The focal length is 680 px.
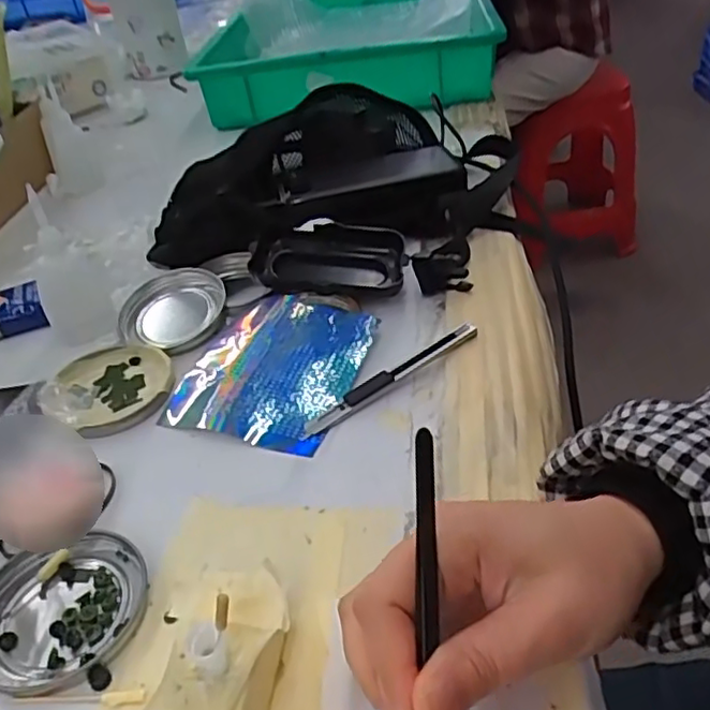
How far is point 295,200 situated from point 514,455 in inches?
11.70

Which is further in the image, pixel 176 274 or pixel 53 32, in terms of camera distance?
pixel 53 32

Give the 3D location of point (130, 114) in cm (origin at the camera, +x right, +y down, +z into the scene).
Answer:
(-31.5, -33.8, 95.3)

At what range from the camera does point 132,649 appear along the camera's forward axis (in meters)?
0.295

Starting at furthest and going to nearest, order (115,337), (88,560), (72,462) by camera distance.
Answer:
(115,337), (72,462), (88,560)

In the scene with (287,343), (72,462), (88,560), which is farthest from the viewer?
(287,343)

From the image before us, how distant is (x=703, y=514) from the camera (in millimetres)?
255

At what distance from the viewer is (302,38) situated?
3.782ft

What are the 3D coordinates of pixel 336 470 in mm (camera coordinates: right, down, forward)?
(-10, 63, 371)

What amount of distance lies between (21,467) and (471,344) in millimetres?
267

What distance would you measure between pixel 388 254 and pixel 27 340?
274mm

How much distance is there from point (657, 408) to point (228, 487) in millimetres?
218

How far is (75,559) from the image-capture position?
1.101 ft

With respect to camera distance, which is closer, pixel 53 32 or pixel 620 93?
pixel 53 32

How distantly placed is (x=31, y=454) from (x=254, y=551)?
13.6 cm

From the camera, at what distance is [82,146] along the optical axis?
75.6 centimetres

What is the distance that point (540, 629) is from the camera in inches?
8.83

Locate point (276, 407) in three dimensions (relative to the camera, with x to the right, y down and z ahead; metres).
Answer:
(-0.047, 0.031, 0.407)

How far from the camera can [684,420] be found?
0.940 feet

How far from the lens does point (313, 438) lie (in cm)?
39.0

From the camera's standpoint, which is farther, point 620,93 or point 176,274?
point 620,93

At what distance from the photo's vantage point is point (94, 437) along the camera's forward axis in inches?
15.75

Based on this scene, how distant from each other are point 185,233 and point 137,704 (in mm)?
375
